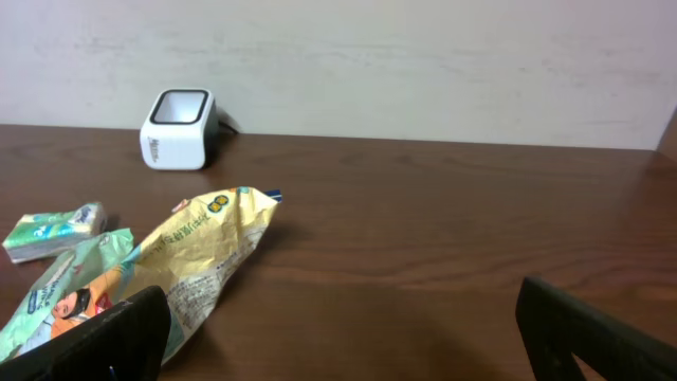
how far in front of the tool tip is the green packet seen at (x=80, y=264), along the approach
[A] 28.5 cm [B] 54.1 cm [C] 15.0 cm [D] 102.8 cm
C
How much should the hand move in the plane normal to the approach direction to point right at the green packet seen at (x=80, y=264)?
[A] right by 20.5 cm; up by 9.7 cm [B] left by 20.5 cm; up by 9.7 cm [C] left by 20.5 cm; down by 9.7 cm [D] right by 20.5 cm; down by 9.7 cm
C
